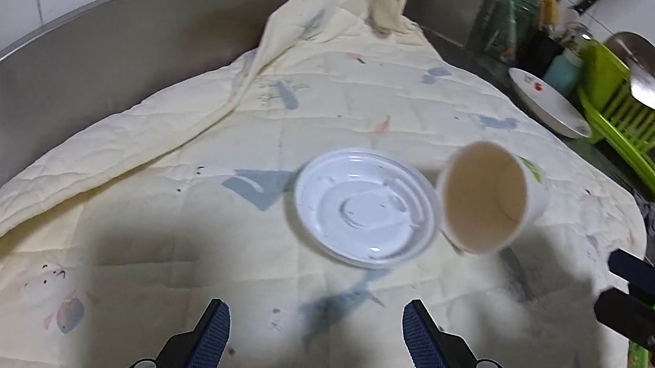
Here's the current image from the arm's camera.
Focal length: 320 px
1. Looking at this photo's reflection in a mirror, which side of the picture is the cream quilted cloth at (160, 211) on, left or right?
Right
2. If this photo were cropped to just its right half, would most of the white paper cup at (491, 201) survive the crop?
Yes
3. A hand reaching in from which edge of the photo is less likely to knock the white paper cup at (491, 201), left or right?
Left
